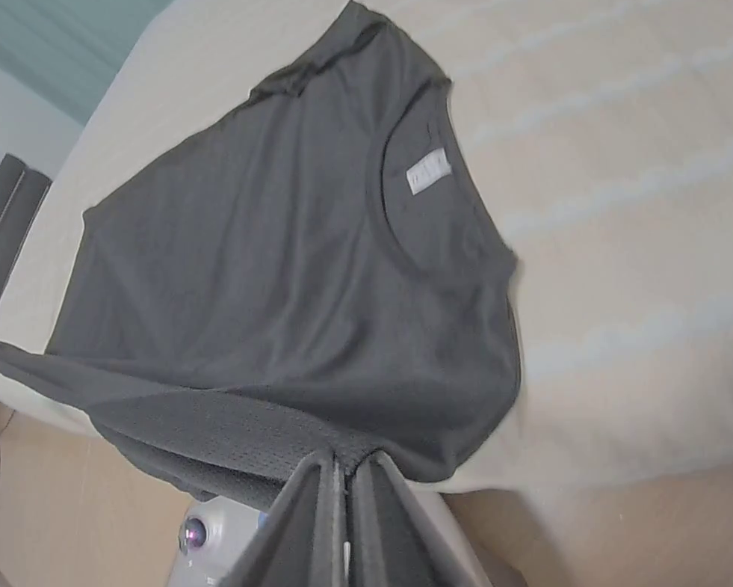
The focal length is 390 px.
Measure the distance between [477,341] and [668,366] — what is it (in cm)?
9.6

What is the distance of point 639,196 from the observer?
18.8 cm

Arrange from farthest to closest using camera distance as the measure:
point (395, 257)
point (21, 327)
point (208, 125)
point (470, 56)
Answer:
point (21, 327) → point (208, 125) → point (470, 56) → point (395, 257)

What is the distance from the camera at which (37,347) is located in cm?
52.5

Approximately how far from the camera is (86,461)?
1.08 meters

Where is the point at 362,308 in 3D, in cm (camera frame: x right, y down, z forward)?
(-0.3, 1.0, 24.6)

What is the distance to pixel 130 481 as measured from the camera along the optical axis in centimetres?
93.9

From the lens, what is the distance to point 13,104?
1.64 meters

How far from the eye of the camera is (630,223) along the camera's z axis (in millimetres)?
186

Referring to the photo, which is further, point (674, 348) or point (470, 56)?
point (470, 56)

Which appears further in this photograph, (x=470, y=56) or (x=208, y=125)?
(x=208, y=125)

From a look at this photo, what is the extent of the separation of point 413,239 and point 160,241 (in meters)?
0.32

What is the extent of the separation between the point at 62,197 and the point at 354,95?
2.802ft

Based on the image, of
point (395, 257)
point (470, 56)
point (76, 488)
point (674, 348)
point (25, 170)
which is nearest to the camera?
point (674, 348)

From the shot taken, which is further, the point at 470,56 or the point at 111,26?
the point at 111,26

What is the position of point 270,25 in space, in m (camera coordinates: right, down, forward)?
(-0.147, -0.418, 0.510)

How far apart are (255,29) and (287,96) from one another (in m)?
0.27

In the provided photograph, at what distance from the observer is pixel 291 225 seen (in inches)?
12.13

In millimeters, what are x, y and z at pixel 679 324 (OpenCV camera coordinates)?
(151, 18, 159)

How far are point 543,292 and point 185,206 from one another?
1.259 feet

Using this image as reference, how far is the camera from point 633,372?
0.542 feet

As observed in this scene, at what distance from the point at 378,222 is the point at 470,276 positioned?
7.9cm

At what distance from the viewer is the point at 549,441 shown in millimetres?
183
